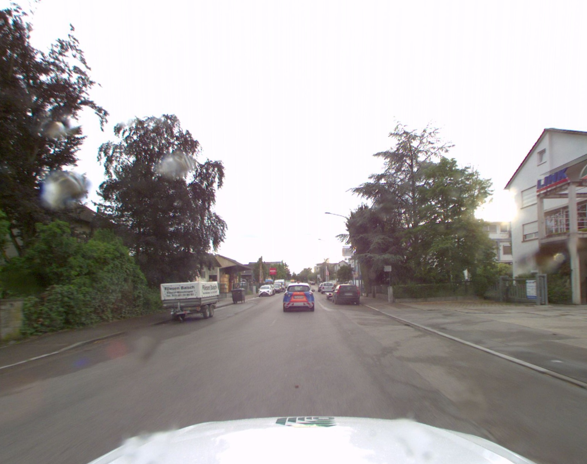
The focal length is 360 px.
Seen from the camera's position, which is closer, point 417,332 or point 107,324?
point 417,332

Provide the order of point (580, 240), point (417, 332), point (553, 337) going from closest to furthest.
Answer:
point (553, 337) < point (417, 332) < point (580, 240)

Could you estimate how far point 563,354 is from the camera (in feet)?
22.4

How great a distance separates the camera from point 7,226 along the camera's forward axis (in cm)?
1257

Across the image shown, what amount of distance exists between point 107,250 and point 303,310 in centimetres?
1004

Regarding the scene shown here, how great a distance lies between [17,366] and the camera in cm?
772

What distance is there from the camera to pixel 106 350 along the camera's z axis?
30.5 ft

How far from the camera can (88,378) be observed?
6.25 m

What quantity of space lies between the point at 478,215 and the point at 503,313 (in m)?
14.5

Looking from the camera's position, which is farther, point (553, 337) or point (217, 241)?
point (217, 241)

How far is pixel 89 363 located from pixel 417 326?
398 inches

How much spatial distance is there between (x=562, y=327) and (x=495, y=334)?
274 cm

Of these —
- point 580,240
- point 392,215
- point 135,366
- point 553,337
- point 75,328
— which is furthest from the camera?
point 392,215

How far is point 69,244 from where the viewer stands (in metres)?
13.8

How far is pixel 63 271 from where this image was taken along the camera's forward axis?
13419mm

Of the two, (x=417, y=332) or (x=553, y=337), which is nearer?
(x=553, y=337)

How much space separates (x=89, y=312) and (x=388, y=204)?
64.9ft

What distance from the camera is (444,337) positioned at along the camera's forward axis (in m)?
9.92

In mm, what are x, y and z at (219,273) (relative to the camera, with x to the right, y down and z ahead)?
(-14344, 8251, 69753)

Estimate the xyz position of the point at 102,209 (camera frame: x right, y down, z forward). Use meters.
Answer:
(-15.77, -1.69, 30.47)

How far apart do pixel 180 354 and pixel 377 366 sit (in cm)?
456

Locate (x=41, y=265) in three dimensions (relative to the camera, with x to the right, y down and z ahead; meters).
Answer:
(-9.79, 1.32, 14.06)

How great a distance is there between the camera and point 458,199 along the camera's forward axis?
2379 cm
